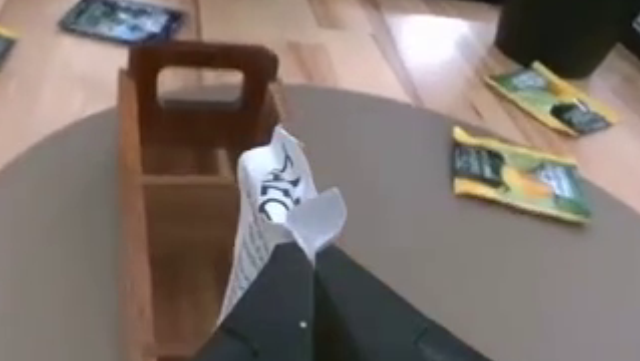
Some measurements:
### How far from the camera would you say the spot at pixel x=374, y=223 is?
328 mm

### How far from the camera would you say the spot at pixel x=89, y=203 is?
291 mm

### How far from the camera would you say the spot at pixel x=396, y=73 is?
471 mm

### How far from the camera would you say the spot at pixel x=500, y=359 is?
277 mm

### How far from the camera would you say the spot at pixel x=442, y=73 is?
487 mm

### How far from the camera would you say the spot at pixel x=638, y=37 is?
599 mm

